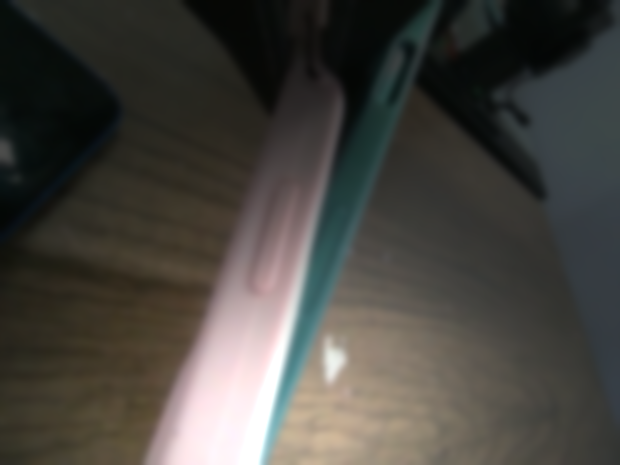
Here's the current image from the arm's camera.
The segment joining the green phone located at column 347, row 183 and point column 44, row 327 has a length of 8.8 centimetres.
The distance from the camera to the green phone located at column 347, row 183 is 6.6 centimetres.
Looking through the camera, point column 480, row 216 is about 36.1 centimetres away.
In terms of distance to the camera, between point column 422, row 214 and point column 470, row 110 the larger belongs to point column 470, row 110.
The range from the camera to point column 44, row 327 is 9.6 centimetres.
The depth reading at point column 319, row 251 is 6.2 centimetres.
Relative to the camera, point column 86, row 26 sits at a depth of 13.4 centimetres.
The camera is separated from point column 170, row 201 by 13.4 centimetres.
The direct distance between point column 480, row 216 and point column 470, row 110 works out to 15.8 centimetres.
